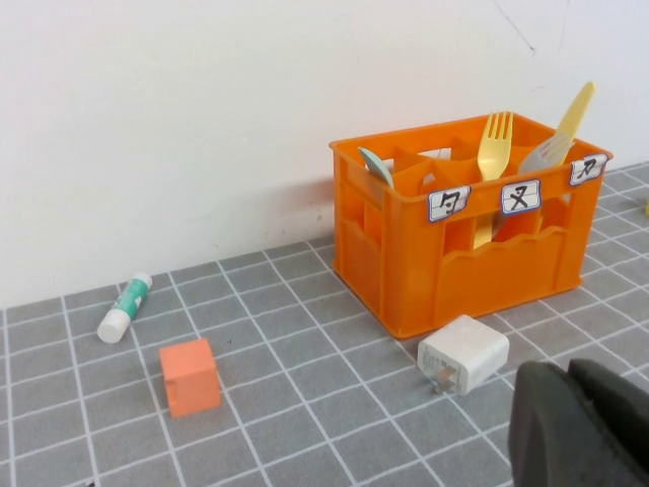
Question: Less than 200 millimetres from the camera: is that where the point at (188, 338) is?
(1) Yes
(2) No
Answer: 2

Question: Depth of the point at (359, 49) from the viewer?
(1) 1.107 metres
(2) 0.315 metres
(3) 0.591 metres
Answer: 3

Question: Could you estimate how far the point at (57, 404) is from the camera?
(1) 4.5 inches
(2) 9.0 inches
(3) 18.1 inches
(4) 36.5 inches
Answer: 3

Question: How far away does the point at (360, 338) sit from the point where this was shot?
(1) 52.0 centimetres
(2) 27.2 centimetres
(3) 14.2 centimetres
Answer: 1

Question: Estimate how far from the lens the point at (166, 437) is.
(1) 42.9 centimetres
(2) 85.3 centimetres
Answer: 1

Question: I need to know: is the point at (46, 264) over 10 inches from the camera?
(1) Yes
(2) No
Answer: 1

